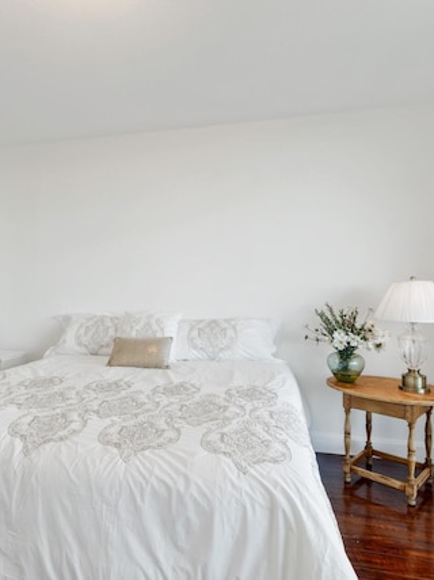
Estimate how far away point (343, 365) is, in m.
2.654
